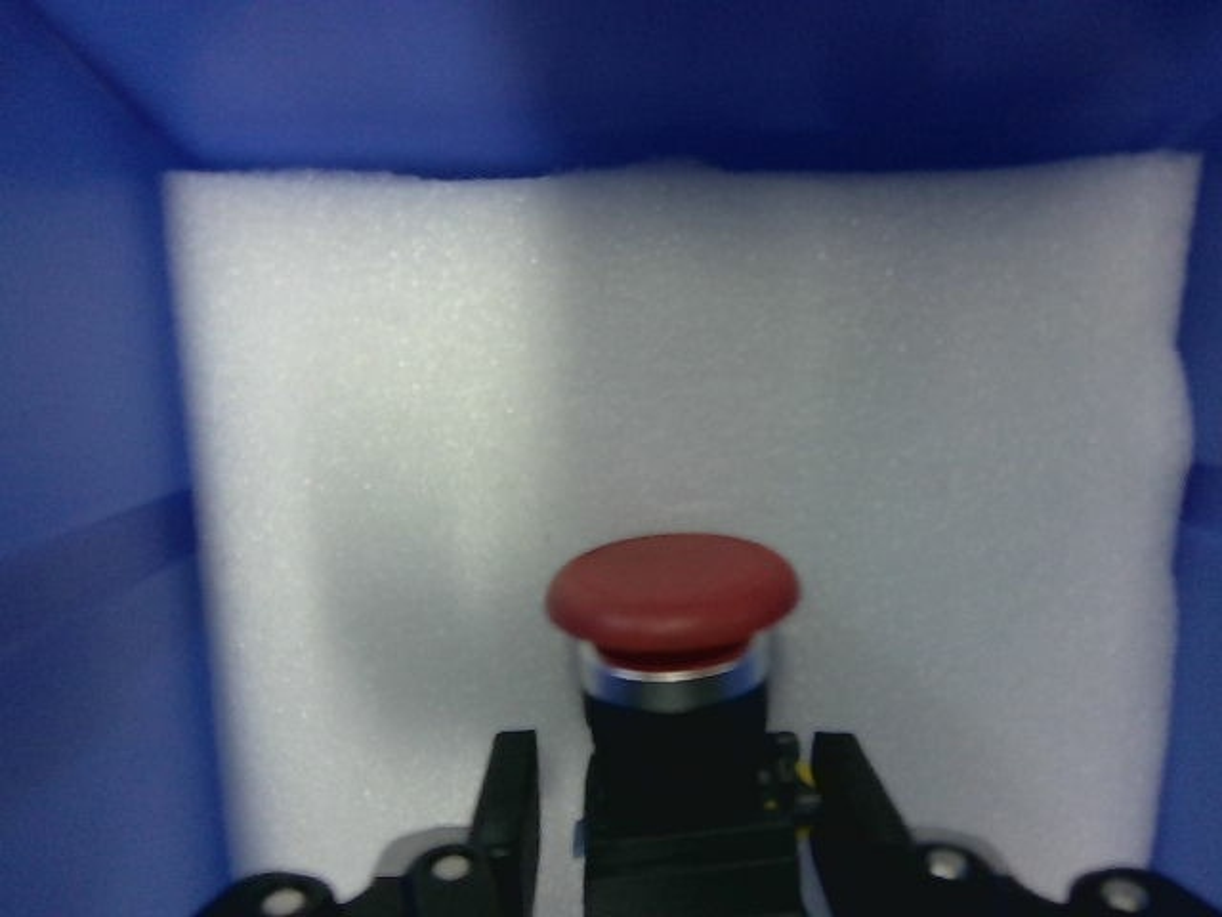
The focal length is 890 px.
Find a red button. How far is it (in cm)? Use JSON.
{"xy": [659, 600], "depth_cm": 13.0}
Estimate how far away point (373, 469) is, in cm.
15.4
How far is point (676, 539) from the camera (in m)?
0.154
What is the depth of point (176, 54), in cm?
12.2
